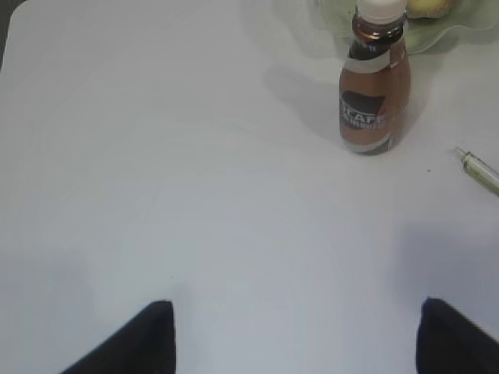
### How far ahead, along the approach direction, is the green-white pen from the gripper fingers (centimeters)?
Looking down the gripper's axis, the fingertips are behind the green-white pen by 29.5 cm.

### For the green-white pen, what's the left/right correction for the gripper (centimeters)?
Taken left-right from the claw, the green-white pen is located 16.1 cm to the right.

